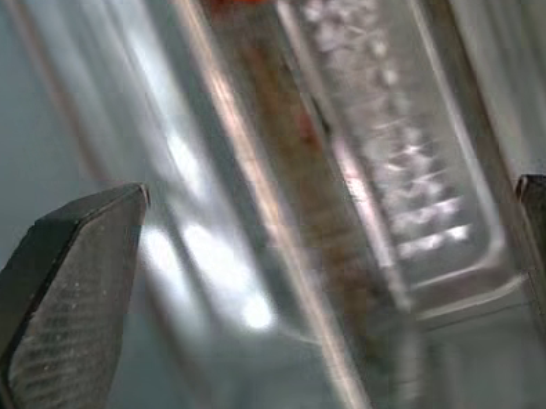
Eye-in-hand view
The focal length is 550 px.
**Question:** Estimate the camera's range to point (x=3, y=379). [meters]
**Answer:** It's 0.058 meters away.

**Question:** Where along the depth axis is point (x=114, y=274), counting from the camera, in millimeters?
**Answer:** Its depth is about 84 millimeters.

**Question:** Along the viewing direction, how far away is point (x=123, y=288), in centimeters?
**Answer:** The camera is 8.9 centimeters from point (x=123, y=288).

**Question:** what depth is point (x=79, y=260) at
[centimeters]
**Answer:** It's 7.2 centimeters away.

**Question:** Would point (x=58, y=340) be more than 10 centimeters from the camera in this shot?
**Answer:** No.

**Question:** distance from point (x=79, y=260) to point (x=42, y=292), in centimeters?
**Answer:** Best guess: 0.9 centimeters.

